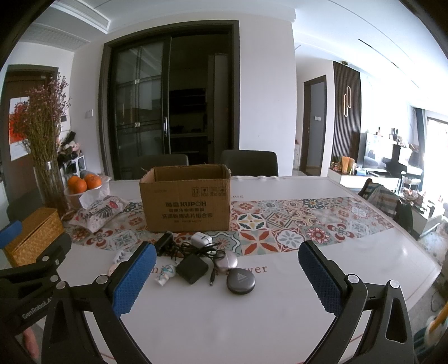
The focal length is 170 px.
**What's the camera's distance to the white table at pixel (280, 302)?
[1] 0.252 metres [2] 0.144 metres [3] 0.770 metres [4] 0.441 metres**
1

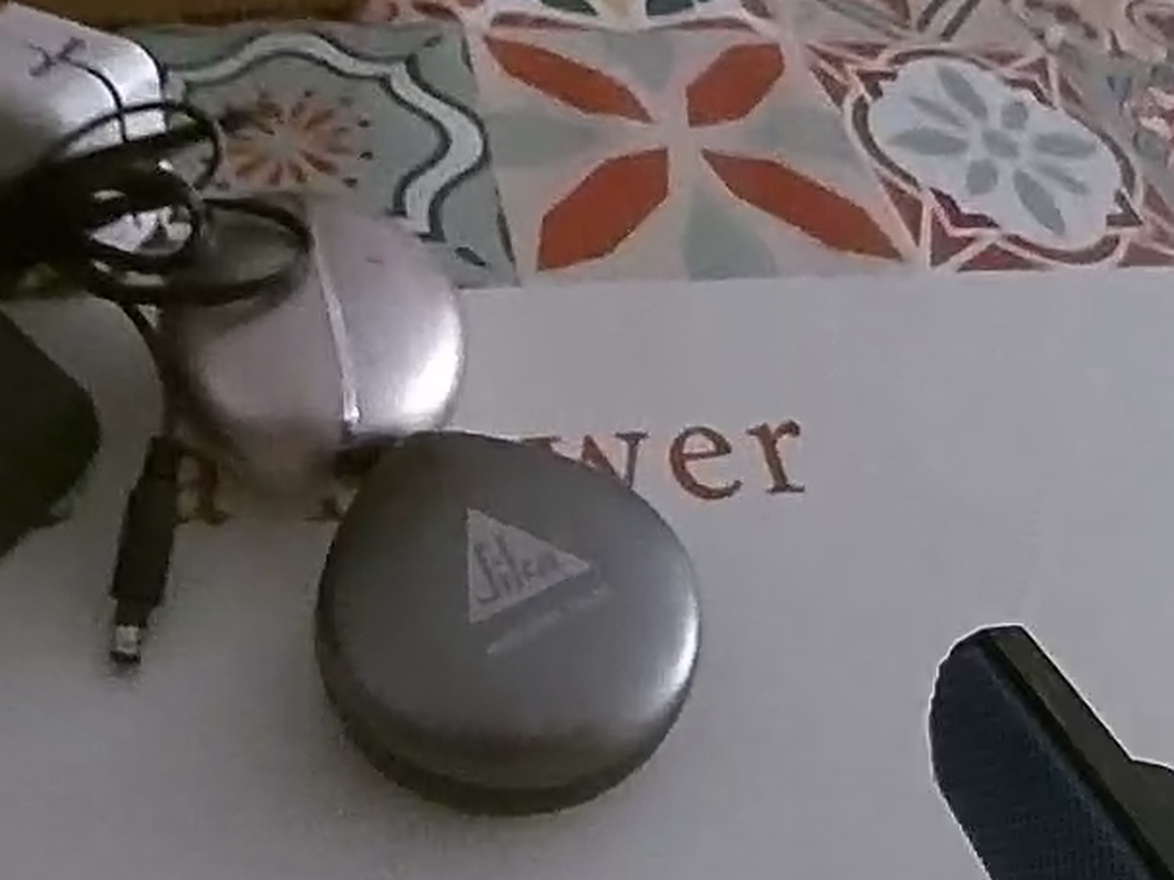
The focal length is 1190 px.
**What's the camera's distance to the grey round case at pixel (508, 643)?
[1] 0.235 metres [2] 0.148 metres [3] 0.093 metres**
2

